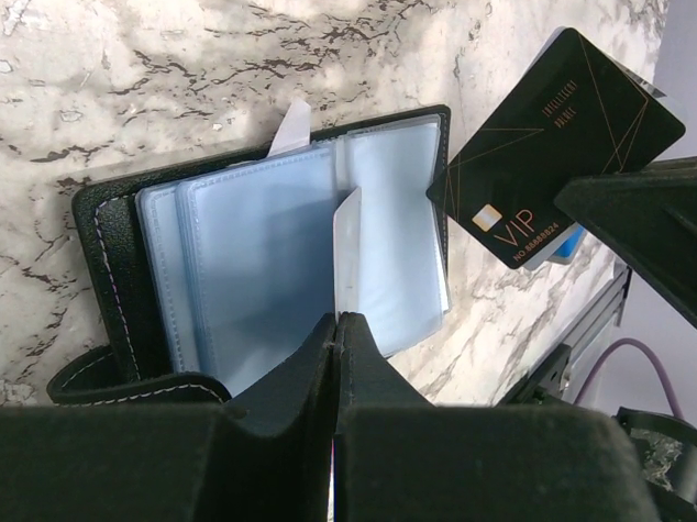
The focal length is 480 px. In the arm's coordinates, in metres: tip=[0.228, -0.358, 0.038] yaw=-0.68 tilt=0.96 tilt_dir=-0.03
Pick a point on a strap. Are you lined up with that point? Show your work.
Strap: at (88, 384)
Where the gripper would land if lowered straight down: (300, 307)
Offset right in the image ≈ -0.065 m
Offset up in the image ≈ 0.000 m
Image right, in the arm's axes = (cos(yaw), sin(yaw)) = (cos(-0.68), sin(-0.68)) = (0.778, -0.629)
Image up, in the arm's axes = (-sin(yaw), cos(yaw)) = (0.629, 0.778)
Move = offset right × image right + offset up × image up = -0.065 × (0.778, -0.629) + 0.000 × (0.629, 0.778) = (-0.051, 0.041) m
Goal = tip + move = (0.228, -0.358) + (-0.051, 0.041) = (0.177, -0.317) m
Length of the move = √((-0.051)² + 0.041²) = 0.065 m
Lined up (within 0.02 m)? 0.065 ≥ 0.02, so no
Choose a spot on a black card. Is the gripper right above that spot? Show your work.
Black card: at (579, 123)
Where the gripper would land if lowered straight down: (300, 307)
Offset right in the image ≈ 0.091 m
Offset up in the image ≈ 0.057 m
Image right, in the arm's axes = (cos(yaw), sin(yaw)) = (cos(-0.68), sin(-0.68)) = (0.778, -0.629)
Image up, in the arm's axes = (-sin(yaw), cos(yaw)) = (0.629, 0.778)
Move = offset right × image right + offset up × image up = 0.091 × (0.778, -0.629) + 0.057 × (0.629, 0.778) = (0.107, -0.013) m
Goal = tip + move = (0.228, -0.358) + (0.107, -0.013) = (0.335, -0.371) m
Length of the move = √(0.107² + (-0.013)²) = 0.108 m
Lined up (within 0.02 m)? 0.108 ≥ 0.02, so no
